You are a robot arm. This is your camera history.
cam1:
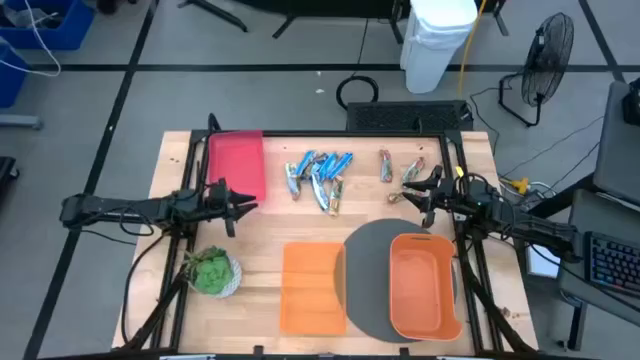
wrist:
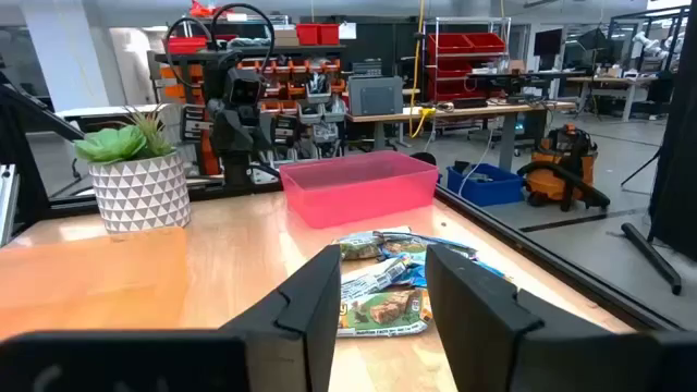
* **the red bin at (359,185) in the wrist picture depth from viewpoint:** 1.9 ft
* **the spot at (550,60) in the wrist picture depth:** 12.5 ft
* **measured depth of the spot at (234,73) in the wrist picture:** 1.8 ft
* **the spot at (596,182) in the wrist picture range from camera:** 10.9 ft
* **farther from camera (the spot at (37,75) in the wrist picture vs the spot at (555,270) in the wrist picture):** The spot at (37,75) in the wrist picture
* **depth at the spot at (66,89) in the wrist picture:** 15.5 ft
